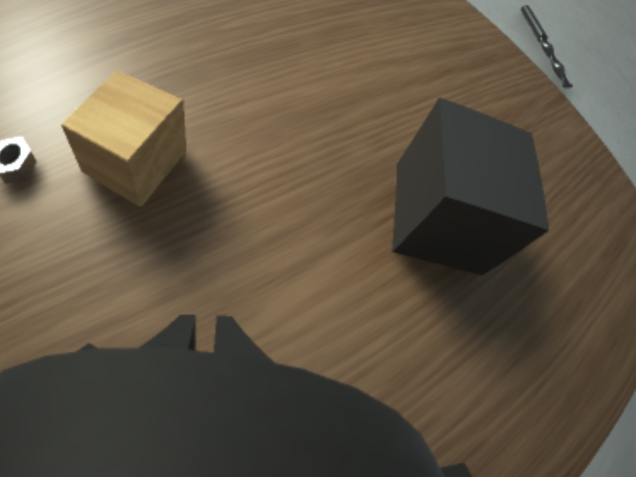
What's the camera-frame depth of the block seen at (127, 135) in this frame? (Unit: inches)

It's 4 inches away.

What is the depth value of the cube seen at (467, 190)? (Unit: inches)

Looks like 5 inches.

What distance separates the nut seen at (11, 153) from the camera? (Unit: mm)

It's 128 millimetres away.

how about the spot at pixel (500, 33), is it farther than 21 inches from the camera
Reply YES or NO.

NO.

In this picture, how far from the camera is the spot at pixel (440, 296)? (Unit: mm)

Roughly 151 millimetres from the viewpoint.

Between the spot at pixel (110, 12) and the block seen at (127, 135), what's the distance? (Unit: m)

That's roughly 0.12 metres.

